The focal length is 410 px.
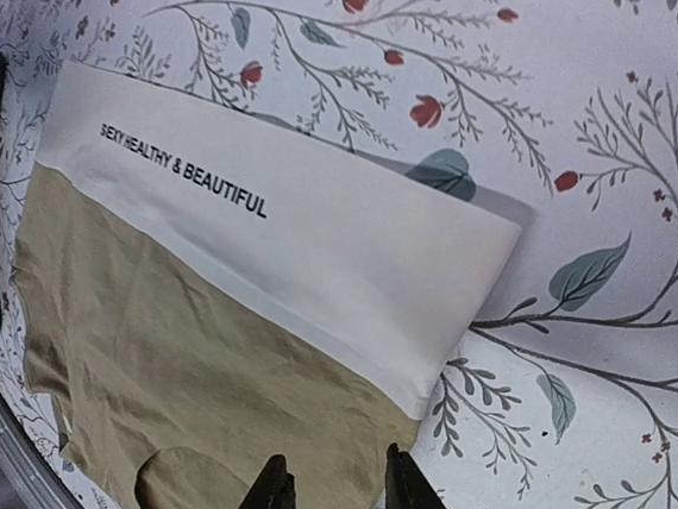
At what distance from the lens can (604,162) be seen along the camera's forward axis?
10.9cm

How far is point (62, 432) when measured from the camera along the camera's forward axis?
0.839 ft

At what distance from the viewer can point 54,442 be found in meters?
0.27

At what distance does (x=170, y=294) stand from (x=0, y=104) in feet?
1.02

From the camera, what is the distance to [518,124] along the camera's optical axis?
12.0 cm

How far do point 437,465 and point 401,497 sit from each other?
77 millimetres

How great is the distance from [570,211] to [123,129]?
21.5 centimetres

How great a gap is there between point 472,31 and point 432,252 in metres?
0.08

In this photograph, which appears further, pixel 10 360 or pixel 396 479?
pixel 10 360

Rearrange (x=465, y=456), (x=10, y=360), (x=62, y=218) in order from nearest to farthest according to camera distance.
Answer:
(x=465, y=456), (x=62, y=218), (x=10, y=360)

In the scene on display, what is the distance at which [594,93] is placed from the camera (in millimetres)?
108

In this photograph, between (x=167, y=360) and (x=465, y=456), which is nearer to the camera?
(x=465, y=456)

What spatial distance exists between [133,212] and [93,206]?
0.138ft

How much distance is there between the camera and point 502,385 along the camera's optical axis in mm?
127

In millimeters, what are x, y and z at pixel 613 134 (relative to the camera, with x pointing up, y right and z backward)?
(39, 88, -107)

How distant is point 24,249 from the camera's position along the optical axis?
0.25m

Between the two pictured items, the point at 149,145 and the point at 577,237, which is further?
the point at 149,145

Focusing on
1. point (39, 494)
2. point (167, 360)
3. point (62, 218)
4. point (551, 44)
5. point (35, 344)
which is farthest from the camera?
point (39, 494)

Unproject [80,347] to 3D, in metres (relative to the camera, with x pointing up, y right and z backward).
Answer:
(-0.059, -0.167, -0.220)

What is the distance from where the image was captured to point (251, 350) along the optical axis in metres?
0.17

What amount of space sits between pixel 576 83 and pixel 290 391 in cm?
15.7

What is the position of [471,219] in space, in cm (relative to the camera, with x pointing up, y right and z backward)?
(1.2, 4.3, -12.8)

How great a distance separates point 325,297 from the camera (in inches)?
5.95
